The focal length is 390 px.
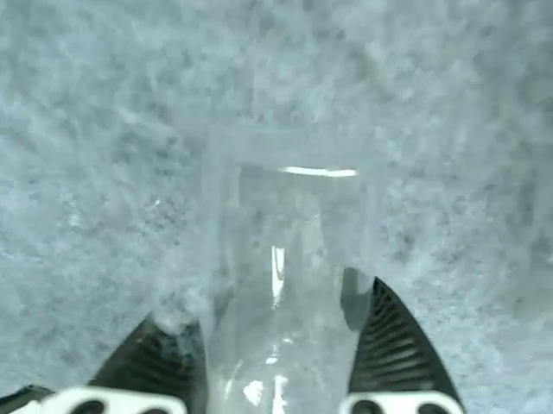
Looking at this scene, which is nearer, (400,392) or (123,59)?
(400,392)

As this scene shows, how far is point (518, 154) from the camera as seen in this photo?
0.12 m

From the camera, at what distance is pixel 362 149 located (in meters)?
0.12

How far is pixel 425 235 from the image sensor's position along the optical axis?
0.13m

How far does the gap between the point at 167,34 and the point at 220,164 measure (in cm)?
3.8

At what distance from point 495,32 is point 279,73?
6.2 centimetres

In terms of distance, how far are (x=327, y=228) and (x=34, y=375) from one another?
0.12 meters

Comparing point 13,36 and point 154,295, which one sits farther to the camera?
point 154,295

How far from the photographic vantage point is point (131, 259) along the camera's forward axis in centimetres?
12.8

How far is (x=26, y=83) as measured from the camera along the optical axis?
0.354 feet

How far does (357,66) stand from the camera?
0.11 meters

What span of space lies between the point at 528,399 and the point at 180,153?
16.8 cm

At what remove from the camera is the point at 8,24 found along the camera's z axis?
0.10 metres

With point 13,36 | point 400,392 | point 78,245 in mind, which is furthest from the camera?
point 78,245

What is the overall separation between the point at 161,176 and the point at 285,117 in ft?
0.14

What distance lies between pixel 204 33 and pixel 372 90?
5.0 centimetres

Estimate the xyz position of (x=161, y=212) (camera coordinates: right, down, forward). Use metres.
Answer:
(-0.040, 0.002, 0.123)

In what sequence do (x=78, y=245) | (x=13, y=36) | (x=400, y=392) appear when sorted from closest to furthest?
1. (x=400, y=392)
2. (x=13, y=36)
3. (x=78, y=245)

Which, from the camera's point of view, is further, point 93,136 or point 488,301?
point 488,301

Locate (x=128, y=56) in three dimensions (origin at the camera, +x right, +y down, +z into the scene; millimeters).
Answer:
(-44, -41, 107)

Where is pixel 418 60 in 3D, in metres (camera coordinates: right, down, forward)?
(0.038, -0.042, 0.112)

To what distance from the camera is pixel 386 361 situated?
0.291ft

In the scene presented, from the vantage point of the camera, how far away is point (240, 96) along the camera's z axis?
113mm
